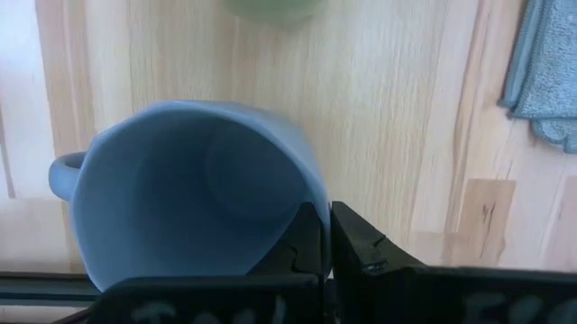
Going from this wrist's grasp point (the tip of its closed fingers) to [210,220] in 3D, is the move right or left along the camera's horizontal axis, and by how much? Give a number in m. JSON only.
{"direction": "left", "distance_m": 0.054}

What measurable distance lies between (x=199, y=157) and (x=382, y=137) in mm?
135

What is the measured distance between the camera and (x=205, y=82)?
0.739 ft

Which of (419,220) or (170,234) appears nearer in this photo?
(170,234)

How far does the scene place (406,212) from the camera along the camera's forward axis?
26.0 cm

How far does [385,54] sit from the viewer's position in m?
0.21

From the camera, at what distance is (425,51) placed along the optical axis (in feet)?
0.66

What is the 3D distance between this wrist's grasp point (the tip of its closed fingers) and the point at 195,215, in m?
0.08

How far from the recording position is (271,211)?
17.7 cm

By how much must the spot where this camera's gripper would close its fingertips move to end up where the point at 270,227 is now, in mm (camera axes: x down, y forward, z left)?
(19, 62, 22)

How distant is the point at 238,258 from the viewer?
0.492 ft

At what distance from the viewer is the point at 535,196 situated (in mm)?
258

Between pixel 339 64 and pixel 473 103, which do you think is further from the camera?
pixel 473 103

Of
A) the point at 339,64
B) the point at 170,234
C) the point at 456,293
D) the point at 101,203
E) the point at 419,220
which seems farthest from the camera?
the point at 419,220

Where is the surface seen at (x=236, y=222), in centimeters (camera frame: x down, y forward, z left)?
(3.5, 17.2, 3.1)

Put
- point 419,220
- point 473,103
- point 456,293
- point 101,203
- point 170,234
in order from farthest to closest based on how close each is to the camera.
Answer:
point 419,220
point 473,103
point 170,234
point 101,203
point 456,293

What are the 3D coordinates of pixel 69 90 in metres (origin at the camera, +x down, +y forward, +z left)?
(-0.060, 0.235, 0.179)

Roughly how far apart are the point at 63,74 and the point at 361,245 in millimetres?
272

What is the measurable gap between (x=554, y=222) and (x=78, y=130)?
42.6 centimetres

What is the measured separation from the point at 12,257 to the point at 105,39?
8.63 inches

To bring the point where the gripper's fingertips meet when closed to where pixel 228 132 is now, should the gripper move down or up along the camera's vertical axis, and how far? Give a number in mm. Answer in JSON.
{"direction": "up", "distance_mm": 36}

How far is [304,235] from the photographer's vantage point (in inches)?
3.06

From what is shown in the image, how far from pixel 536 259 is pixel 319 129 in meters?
0.24

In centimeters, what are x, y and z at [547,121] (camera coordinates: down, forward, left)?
(-3.5, 23.6, -21.1)

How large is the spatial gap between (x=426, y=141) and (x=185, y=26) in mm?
211

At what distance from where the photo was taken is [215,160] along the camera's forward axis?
17.2 centimetres
